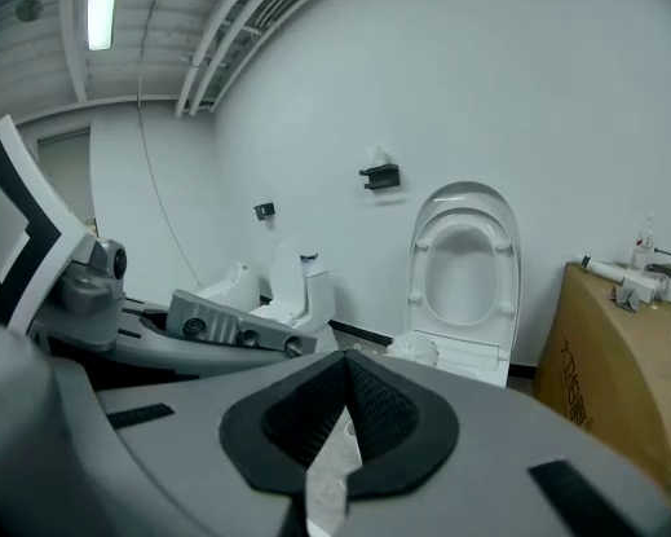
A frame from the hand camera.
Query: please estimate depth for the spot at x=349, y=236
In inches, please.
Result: About 46.7 inches.
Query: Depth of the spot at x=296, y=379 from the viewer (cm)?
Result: About 7.3 centimetres.
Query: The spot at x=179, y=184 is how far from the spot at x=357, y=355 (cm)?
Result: About 286.2 centimetres.
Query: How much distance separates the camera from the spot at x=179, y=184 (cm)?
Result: About 192.4 centimetres.
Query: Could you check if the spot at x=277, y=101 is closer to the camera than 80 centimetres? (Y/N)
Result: N.
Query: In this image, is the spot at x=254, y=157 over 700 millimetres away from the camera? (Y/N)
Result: Y.
